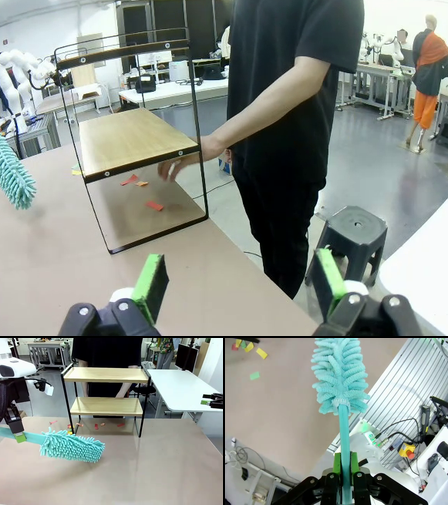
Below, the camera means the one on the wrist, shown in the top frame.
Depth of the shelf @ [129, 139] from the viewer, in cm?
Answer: 54.1 cm or so.
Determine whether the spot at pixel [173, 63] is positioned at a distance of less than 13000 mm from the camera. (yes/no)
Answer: Yes
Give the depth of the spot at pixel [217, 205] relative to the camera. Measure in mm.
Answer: 2111 mm, roughly.
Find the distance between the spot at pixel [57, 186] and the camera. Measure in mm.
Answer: 725 mm.
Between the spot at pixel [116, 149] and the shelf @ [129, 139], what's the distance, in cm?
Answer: It comes to 5.0 cm.
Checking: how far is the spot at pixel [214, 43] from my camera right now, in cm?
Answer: Maybe 702.1 cm.
